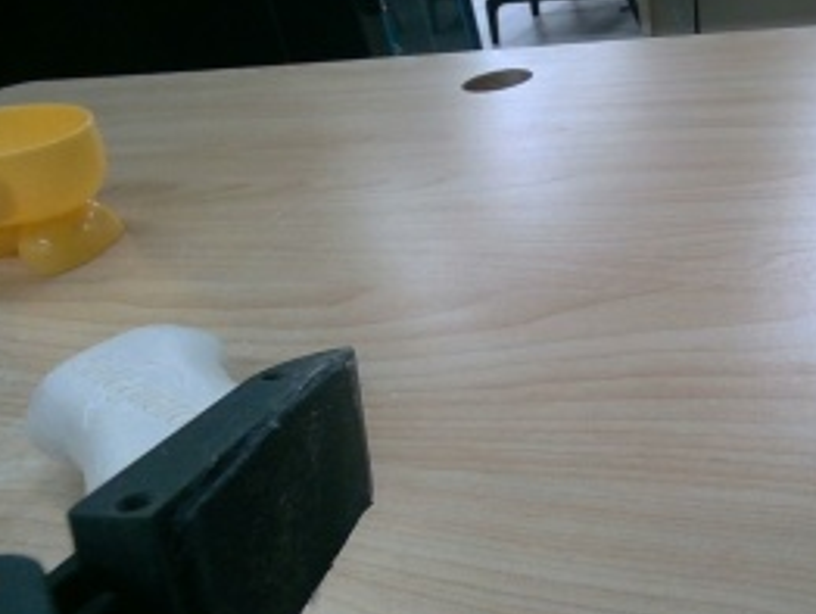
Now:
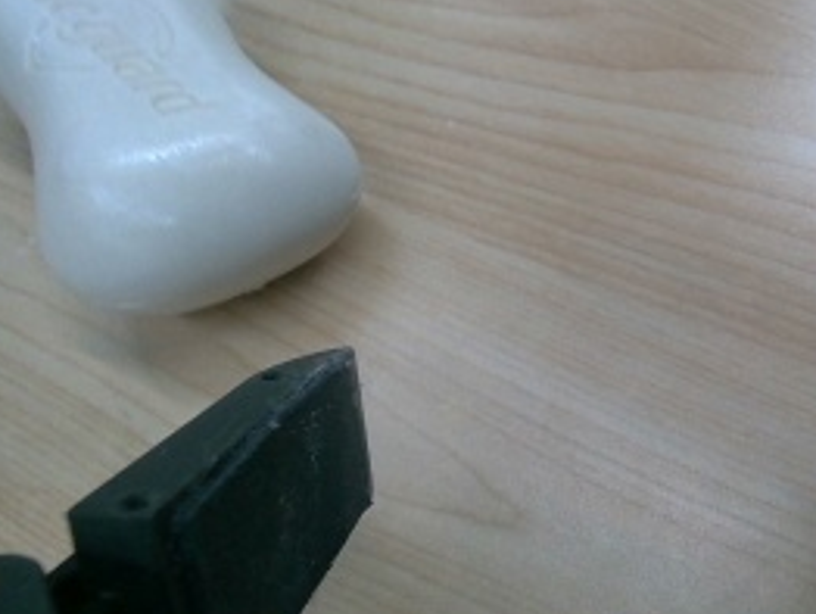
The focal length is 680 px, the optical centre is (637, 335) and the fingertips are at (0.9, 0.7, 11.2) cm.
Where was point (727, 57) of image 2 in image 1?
[599, 294]
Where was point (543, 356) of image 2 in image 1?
[473, 536]
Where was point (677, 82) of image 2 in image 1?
[562, 321]
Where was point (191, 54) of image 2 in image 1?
[195, 387]
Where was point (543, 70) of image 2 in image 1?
[460, 341]
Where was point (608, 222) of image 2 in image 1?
[518, 428]
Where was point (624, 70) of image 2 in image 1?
[520, 324]
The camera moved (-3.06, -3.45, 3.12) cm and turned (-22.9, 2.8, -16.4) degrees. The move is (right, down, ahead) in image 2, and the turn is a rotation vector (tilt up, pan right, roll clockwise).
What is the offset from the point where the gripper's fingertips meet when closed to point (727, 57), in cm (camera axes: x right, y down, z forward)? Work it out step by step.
Same point in image 1: (599, 294)
Lens distortion: small
Without the rotation = (599, 294) rotated by (22.9, -2.8, 16.4) degrees = (616, -14)
Shift in x = 616 − 727 = -111 px
Pixels from centre = 616 − 637 = -21 px
Depth = (focal length × move right − pixels from centre × move ahead) / shift = (680 × (-3.06) − (-21) × 3.12) / (-111) = (-2080.8 − (-65.52)) / (-111) = -2015.28 / (-111) = 18.2 cm
Right of the camera = (x − centre x) × depth / focal length = (727 − 637) × 18.2 / 680 = 2.4 cm
Down from the camera = (y − centre y) × depth / focal length = (57 − 335) × 18.2 / 680 = -7.4 cm
Offset = (right, down, depth) − fingertips = (2.4, -7.4, 18.2) − (0.9, 0.7, 11.2) = (1.5, -8.1, 7.0) cm
Between the fingers? no
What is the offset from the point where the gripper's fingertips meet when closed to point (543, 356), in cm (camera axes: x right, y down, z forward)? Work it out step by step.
Same point in image 1: (473, 536)
Lens distortion: small
Without the rotation = (473, 536) rotated by (22.9, -2.8, 16.4) degrees = (430, 204)
Shift in y = 204 − 356 = -152 px
Pixels from centre = 204 − 335 = -131 px
Depth = (focal length × move down − pixels from centre × move ahead) / shift = (680 × (-3.45) − (-131) × 3.12) / (-152) = (-2346 − (-408.72)) / (-152) = -1937.28 / (-152) = 12.7 cm
Right of the camera = (x − centre x) × depth / focal length = (543 − 637) × 12.7 / 680 = -1.8 cm
Down from the camera = (y − centre y) × depth / focal length = (356 − 335) × 12.7 / 680 = 0.4 cm
Offset = (right, down, depth) − fingertips = (-1.8, 0.4, 12.7) − (0.9, 0.7, 11.2) = (-2.7, -0.3, 1.5) cm
Between the fingers? no
